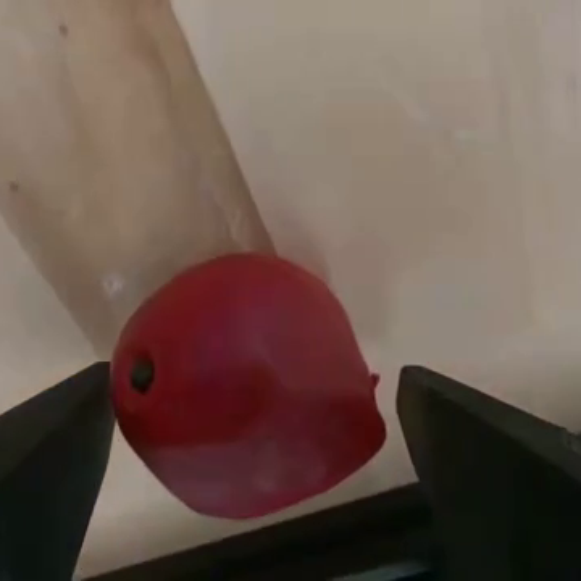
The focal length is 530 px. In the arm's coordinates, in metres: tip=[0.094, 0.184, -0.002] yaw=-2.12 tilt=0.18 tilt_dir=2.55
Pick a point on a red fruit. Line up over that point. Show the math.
Red fruit: pixel (247, 384)
Going straight down, the gripper lands at: (269, 383)
Gap right in the picture ≈ -0.006 m
Gap up in the picture ≈ 0.017 m
Picture right, in the arm's axes = (cos(yaw), sin(yaw)) = (cos(-2.12), sin(-2.12)) = (-0.522, -0.853)
Picture up, in the arm's axes = (-sin(yaw), cos(yaw)) = (0.853, -0.522)
Move = gap right * picture right + gap up * picture up = -0.006 * (-0.522, -0.853) + 0.017 * (0.853, -0.522) = (0.018, -0.004) m
Goal = tip + move = (0.094, 0.184) + (0.018, -0.004) = (0.112, 0.180) m
Length of the move = sqrt(0.018^2 + (-0.004)^2) = 0.018 m
Lined up before moving (within 0.02 m)? 0.018 < 0.02, so yes
